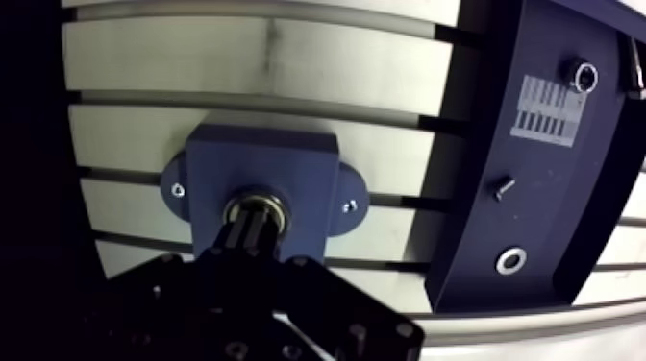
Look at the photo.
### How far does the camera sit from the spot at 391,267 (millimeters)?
245 mm

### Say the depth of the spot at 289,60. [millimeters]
174 mm

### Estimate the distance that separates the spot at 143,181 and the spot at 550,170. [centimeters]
25.3 cm

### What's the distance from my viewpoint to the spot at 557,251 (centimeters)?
23.0 cm

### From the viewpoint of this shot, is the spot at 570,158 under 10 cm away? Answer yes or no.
no

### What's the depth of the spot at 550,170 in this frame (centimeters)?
19.8 cm

